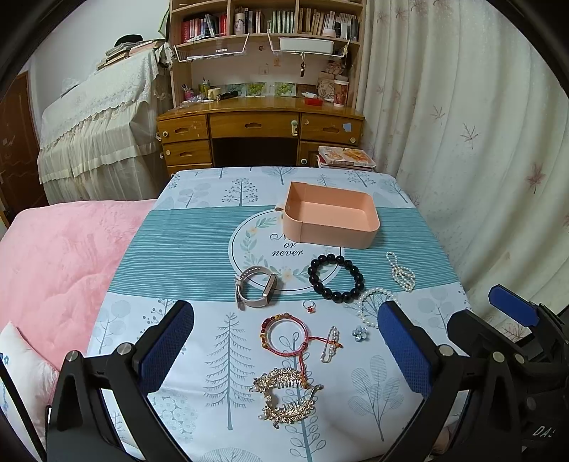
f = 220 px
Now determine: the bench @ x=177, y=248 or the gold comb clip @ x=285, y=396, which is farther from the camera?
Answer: The bench.
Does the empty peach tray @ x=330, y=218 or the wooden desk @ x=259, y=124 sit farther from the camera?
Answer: The wooden desk.
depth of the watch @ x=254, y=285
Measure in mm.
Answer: Approximately 328 mm.
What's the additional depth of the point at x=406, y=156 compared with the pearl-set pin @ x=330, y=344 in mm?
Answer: Approximately 394 mm.
